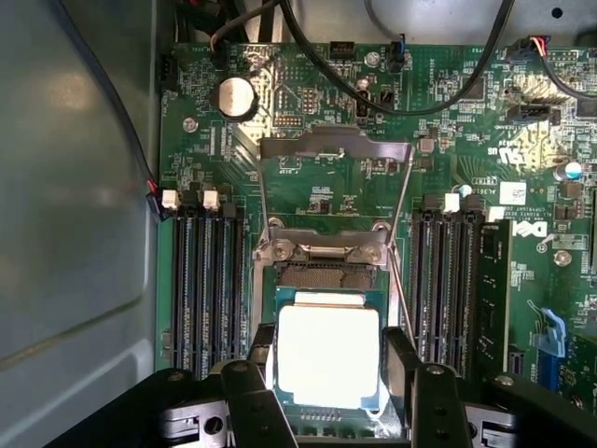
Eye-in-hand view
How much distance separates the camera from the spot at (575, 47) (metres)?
0.186 m
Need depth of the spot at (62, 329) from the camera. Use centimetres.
12.9 cm
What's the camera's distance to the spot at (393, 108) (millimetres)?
188 mm
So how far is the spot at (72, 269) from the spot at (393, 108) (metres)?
0.162 m
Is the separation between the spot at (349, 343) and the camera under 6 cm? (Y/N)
N
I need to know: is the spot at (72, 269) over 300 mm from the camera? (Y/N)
N
